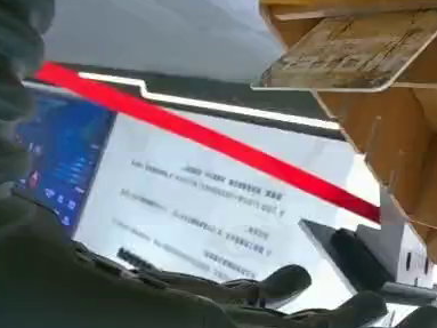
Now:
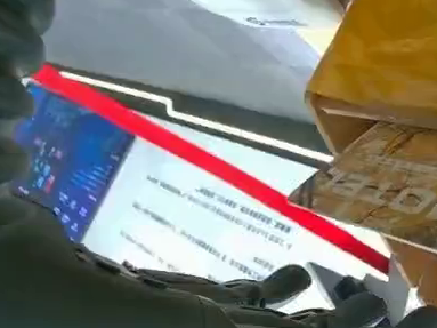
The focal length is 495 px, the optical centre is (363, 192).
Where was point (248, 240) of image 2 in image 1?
[240, 212]
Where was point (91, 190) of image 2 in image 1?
[77, 182]
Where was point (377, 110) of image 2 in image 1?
[320, 5]
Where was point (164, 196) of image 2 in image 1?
[151, 179]
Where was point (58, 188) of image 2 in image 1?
[43, 183]
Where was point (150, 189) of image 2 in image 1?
[136, 174]
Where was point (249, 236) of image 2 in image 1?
[241, 208]
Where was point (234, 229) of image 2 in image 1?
[225, 203]
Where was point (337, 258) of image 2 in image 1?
[328, 213]
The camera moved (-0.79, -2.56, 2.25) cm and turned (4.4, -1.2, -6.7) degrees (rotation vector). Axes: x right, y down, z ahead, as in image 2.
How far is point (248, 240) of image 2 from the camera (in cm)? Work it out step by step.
Same point in image 1: (240, 212)
Lens distortion: small
Without the rotation = (240, 212) rotated by (-4.4, 1.2, 6.7) degrees = (247, 236)
Disparity in y = 236 - 240 = -4 px, too small to triangulate
Depth: about 374.1 cm
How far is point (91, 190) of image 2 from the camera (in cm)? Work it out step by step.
Same point in image 1: (77, 182)
Lens distortion: small
Without the rotation = (77, 182) rotated by (-4.4, 1.2, 6.7) degrees = (92, 188)
Disparity in y = 188 - 190 = -2 px, too small to triangulate
Depth: about 500.7 cm
